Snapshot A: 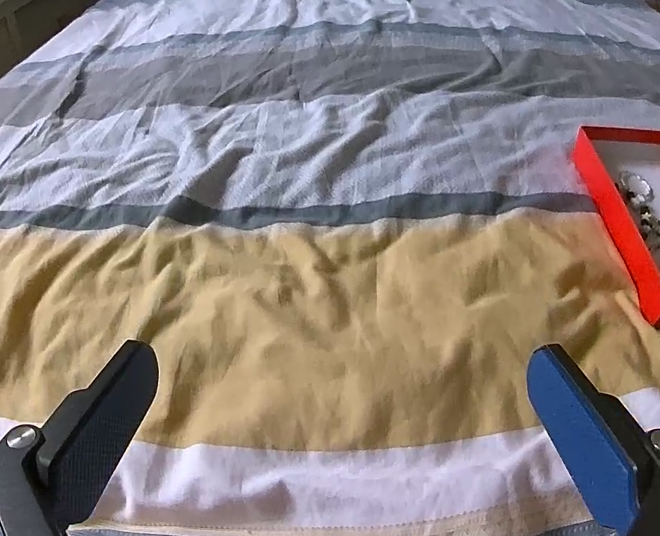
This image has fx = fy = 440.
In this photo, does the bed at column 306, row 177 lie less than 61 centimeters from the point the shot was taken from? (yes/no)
yes
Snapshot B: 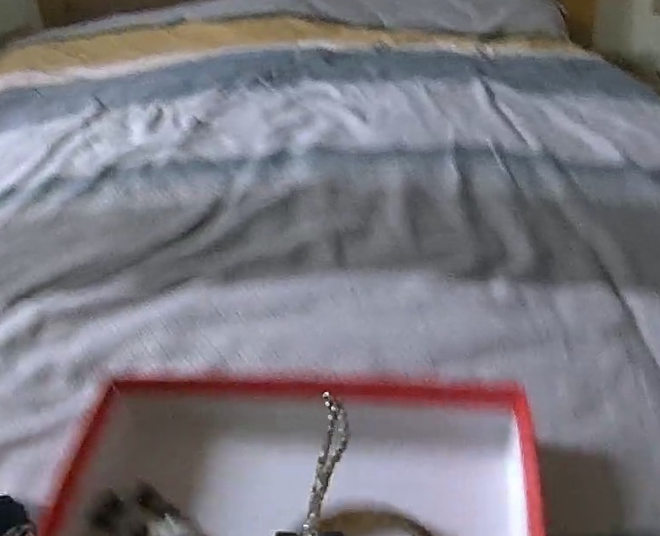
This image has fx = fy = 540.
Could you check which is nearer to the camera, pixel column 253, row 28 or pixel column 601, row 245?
Pixel column 601, row 245.
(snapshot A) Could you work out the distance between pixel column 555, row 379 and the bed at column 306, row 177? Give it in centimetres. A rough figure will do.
Roughly 30 centimeters in a straight line.
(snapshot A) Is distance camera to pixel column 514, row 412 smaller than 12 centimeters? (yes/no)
no
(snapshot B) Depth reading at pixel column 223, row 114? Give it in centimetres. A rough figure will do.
Roughly 74 centimeters from the viewpoint.
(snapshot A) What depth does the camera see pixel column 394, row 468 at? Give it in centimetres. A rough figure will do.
It's 20 centimeters away.
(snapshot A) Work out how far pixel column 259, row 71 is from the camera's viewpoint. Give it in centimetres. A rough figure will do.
Around 51 centimeters.
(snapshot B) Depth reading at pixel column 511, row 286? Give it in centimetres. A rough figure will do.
I'd say 34 centimeters.
